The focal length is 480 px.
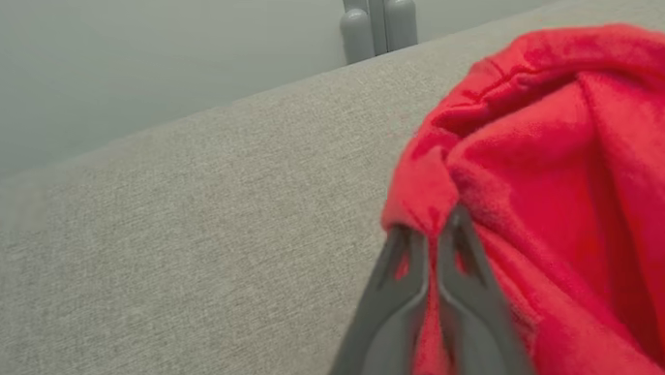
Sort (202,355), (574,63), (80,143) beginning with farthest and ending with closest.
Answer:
(80,143), (202,355), (574,63)

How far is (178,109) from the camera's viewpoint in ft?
2.092

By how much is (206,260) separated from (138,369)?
58 mm

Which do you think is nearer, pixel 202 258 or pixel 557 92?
pixel 557 92

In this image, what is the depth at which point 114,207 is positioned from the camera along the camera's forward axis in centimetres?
29.1

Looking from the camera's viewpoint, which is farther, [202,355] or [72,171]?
[72,171]

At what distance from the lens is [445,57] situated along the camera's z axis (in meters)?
0.348

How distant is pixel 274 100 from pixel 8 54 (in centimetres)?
35.1

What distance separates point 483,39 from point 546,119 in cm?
27.6

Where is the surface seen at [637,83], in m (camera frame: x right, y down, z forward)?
(0.074, -0.026, 0.104)

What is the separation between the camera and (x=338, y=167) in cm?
28.0

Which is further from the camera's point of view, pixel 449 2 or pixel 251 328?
pixel 449 2

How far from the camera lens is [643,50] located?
0.101m

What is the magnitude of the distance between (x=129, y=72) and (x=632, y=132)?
0.579 meters

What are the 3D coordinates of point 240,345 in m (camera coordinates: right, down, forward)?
(-0.040, 0.070, 0.219)

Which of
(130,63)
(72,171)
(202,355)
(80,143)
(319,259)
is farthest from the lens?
(80,143)

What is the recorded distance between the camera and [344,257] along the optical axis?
238 millimetres

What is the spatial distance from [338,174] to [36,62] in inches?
16.89

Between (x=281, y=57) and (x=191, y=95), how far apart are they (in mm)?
121

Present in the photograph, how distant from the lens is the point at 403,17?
63.6cm

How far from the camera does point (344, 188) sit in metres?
0.268

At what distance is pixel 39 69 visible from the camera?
21.72 inches

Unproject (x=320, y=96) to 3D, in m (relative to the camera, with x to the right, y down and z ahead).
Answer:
(-0.007, -0.064, 0.335)
